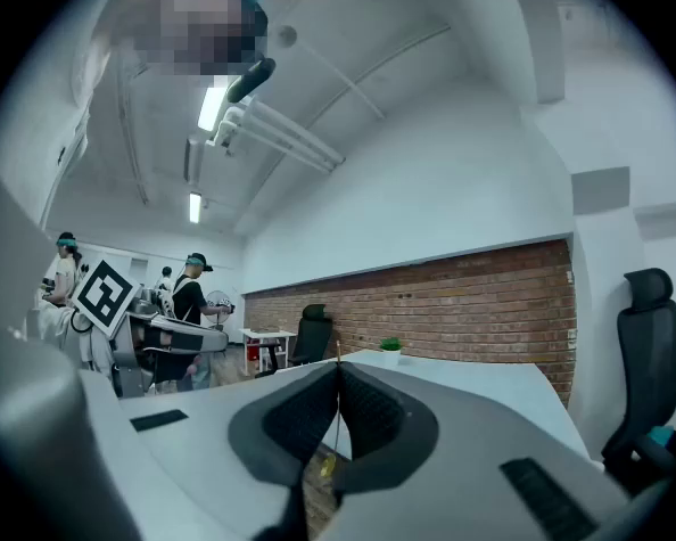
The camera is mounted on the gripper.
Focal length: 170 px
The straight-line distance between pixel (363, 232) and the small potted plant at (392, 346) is 0.9 m.
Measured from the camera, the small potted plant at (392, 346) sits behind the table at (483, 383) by 0.4 m.
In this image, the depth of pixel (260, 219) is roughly 3.8 m.
